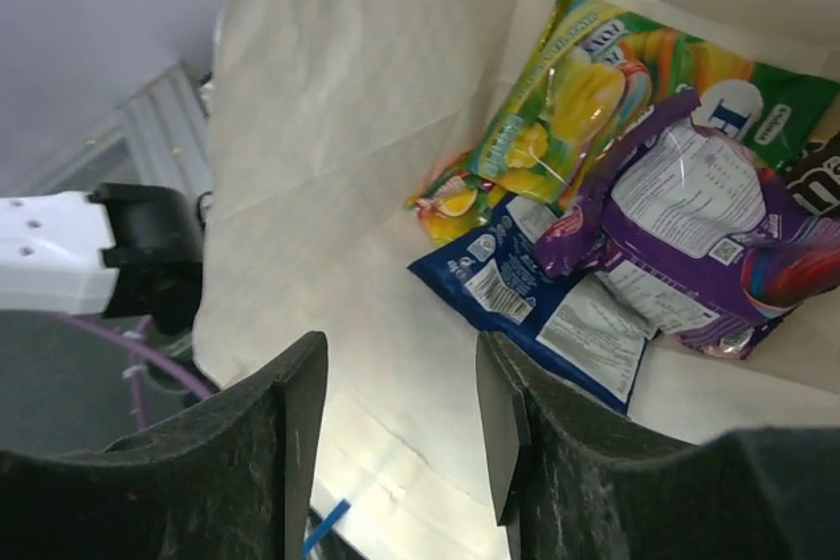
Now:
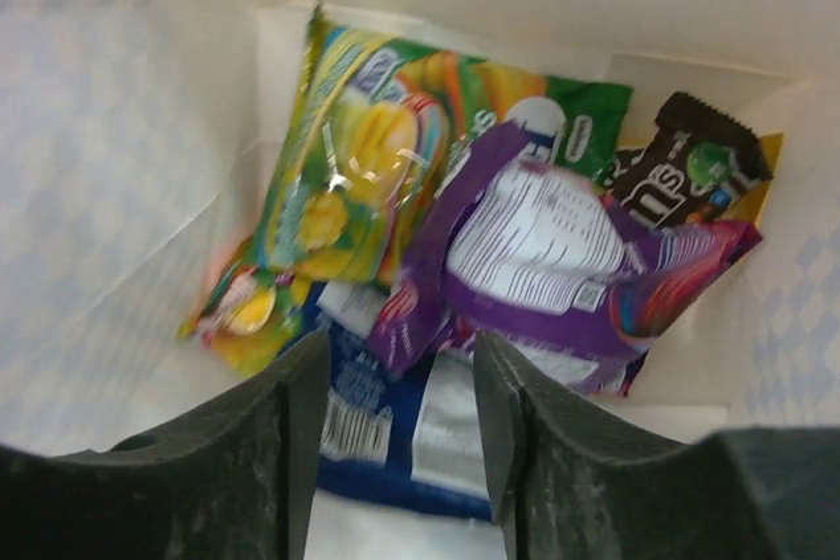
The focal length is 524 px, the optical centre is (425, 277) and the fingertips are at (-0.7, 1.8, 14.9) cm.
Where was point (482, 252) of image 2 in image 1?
[640, 188]
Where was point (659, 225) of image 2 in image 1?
[823, 214]
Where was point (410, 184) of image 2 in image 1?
[604, 134]
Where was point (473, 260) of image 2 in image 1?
[632, 193]
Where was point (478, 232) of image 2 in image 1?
[642, 172]
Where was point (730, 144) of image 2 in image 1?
out of view
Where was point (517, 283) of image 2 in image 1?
[663, 221]
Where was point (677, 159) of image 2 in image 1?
out of view
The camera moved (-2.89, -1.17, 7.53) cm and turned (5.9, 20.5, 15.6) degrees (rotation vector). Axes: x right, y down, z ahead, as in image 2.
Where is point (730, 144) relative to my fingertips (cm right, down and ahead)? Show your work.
Same point in image 1: out of view, so can't triangulate
Depth ≈ 23.7 cm
Right of the camera ≈ 14.0 cm
Down from the camera ≈ -6.1 cm
Offset = (right, down, depth) − fingertips = (14.0, -6.1, 23.7) − (-0.7, 1.8, 14.9) = (14.7, -7.9, 8.8) cm
Between the fingers? no
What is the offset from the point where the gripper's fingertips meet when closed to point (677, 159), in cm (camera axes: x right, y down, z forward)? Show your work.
Same point in image 1: out of view, so can't triangulate
Depth ≈ 24.7 cm
Right of the camera = (x − centre x) × depth / focal length = (677 − 425) × 24.7 / 524 = 11.9 cm
Down from the camera = (y − centre y) × depth / focal length = (159 − 277) × 24.7 / 524 = -5.6 cm
Offset = (right, down, depth) − fingertips = (11.9, -5.6, 24.7) − (-0.7, 1.8, 14.9) = (12.6, -7.4, 9.8) cm
Between the fingers? no
